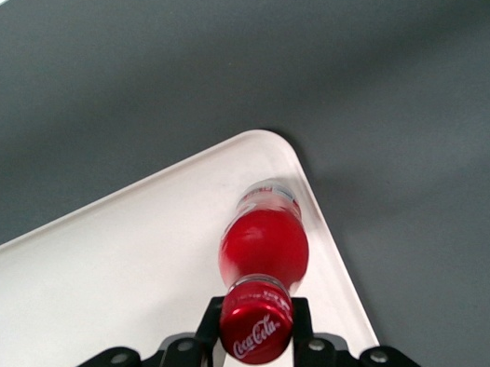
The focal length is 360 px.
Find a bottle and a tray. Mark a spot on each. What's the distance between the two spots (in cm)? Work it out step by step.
Bottle: pixel (264, 248), depth ≈ 18.2 cm
Tray: pixel (120, 273), depth ≈ 32.2 cm
Gap across the image ≈ 14.1 cm
Depth gap = 32.2 - 18.2 = 14.0 cm
Distance = √(gap across the image² + depth gap²) = √(14.1² + 14.0²) = 19.9 cm
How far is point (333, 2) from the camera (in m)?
0.29
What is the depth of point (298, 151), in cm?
30.5
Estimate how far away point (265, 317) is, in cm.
12.9
